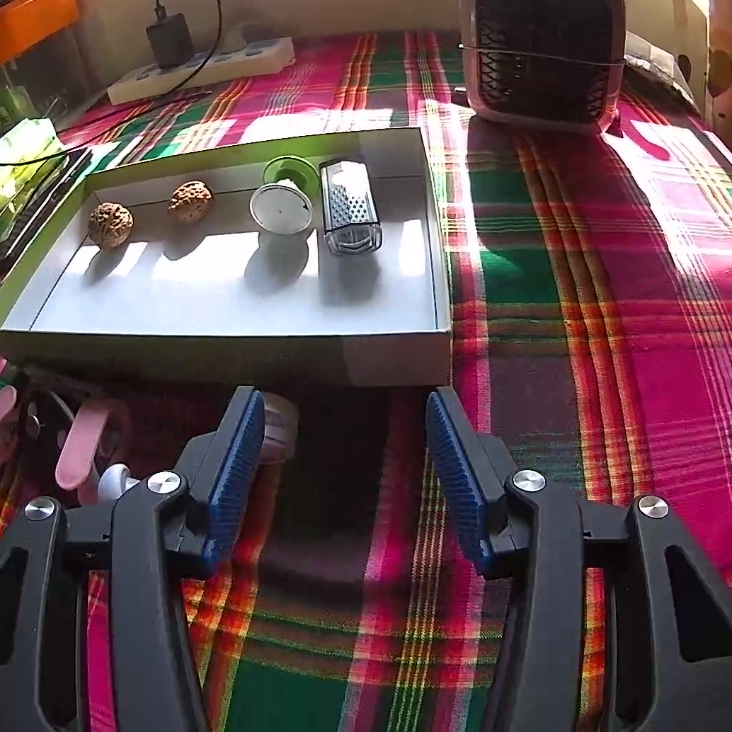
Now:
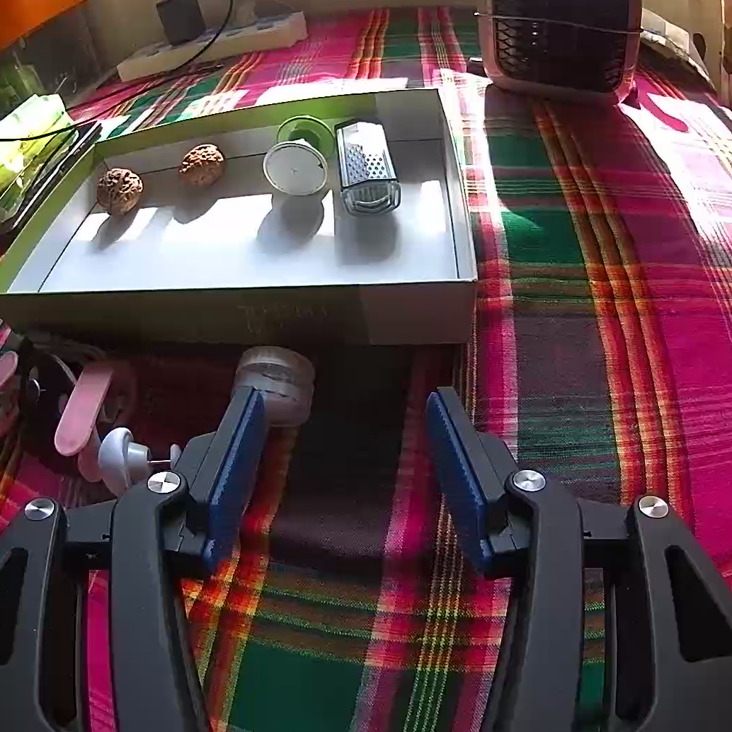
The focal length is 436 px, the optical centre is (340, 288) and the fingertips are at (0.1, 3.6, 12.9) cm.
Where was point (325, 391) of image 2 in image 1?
[307, 432]
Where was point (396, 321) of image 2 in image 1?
[376, 363]
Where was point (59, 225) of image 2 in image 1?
[52, 258]
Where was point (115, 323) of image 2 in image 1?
[108, 360]
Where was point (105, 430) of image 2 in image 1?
[103, 465]
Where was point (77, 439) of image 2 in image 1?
[77, 473]
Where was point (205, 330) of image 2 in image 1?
[195, 370]
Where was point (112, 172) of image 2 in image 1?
[103, 207]
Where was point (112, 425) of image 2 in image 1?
[109, 461]
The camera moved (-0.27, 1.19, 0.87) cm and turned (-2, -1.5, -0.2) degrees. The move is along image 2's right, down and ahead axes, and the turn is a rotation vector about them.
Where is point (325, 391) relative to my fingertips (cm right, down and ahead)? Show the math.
Match in image 1: (307, 432)
Lens distortion: too large to triangulate
Estimated depth: about 15.6 cm
Right of the camera = (x - centre x) * depth / focal length = (325 - 340) * 15.6 / 436 = -0.5 cm
Down from the camera = (y - centre y) * depth / focal length = (391 - 288) * 15.6 / 436 = 3.7 cm
Offset = (right, down, depth) - fingertips = (-0.5, 3.7, 15.6) - (0.1, 3.6, 12.9) = (-0.6, 0.1, 2.7) cm
Would the fingertips close on that exact spot? no
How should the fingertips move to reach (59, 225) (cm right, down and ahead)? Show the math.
Match in image 1: (52, 258)
Lens distortion: too large to triangulate
Estimated depth: about 23.8 cm
Right of the camera: about -18.2 cm
Down from the camera: about -4.1 cm
Offset = (right, down, depth) - fingertips = (-18.2, -4.1, 23.8) - (0.1, 3.6, 12.9) = (-18.3, -7.7, 10.9) cm
Would the fingertips close on that exact spot? no
